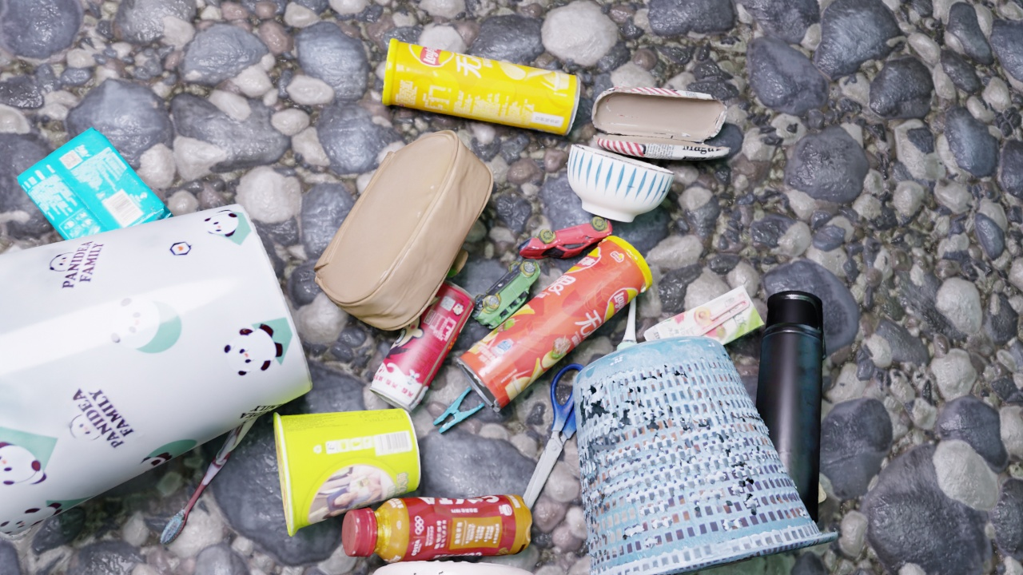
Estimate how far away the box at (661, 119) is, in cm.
84.8
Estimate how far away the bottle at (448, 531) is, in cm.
68.4
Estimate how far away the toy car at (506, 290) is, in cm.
78.4
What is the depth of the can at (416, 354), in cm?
74.9
